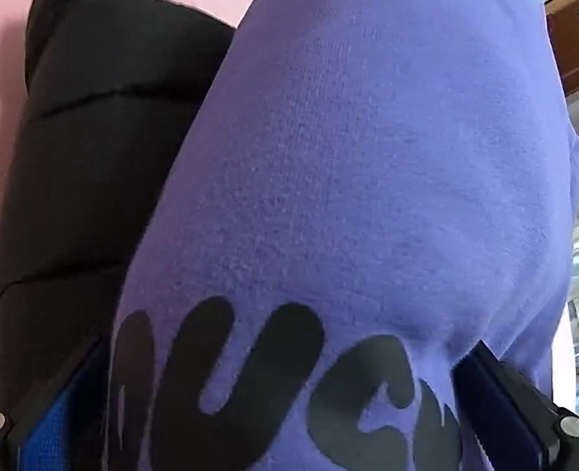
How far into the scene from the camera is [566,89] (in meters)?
2.174

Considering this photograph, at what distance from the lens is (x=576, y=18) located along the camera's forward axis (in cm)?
174.7

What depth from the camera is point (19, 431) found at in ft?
0.197

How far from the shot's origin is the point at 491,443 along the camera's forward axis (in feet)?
0.243

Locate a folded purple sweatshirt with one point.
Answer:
(363,190)

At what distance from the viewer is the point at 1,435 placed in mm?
57

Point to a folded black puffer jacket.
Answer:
(99, 126)
